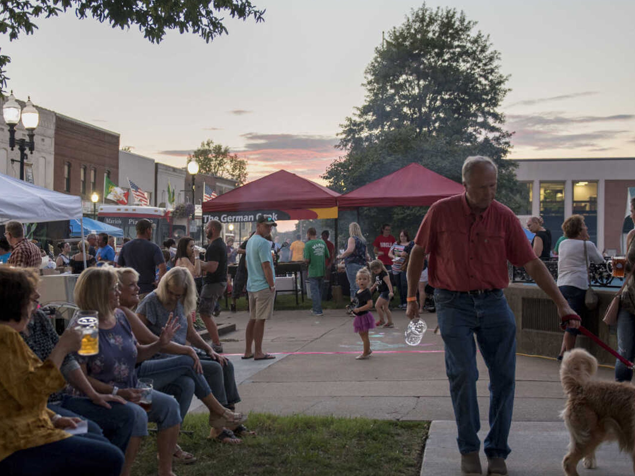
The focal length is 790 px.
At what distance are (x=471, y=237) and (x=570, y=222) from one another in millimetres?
4620

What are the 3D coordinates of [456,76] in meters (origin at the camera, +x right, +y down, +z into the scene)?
(8.05, -9.33, 46.47)

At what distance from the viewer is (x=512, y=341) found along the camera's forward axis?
5.01 metres

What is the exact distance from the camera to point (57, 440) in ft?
11.5

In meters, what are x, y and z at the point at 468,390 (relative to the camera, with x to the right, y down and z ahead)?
(0.94, 0.96, 4.93)

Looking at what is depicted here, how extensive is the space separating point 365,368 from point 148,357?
15.7 feet

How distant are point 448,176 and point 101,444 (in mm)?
37097

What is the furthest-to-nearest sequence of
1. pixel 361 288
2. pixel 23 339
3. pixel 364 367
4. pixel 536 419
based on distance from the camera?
1. pixel 361 288
2. pixel 364 367
3. pixel 536 419
4. pixel 23 339

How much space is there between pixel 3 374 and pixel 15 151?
41.3 m

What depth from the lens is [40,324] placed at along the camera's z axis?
14.2 ft

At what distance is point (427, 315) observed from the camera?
16.4 meters

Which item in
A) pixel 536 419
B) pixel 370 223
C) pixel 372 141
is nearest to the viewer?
pixel 536 419

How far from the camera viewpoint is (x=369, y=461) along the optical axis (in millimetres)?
5307

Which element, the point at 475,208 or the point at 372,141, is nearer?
the point at 475,208

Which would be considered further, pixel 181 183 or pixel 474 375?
pixel 181 183

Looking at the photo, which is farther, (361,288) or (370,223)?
(370,223)

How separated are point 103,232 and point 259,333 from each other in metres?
13.4

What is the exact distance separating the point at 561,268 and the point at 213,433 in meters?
4.92

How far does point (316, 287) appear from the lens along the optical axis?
673 inches

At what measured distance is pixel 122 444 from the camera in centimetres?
450

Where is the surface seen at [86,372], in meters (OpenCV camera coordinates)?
(-1.40, 0.81, 4.72)

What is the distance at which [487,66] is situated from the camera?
47.0 metres

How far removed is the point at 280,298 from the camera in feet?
66.9
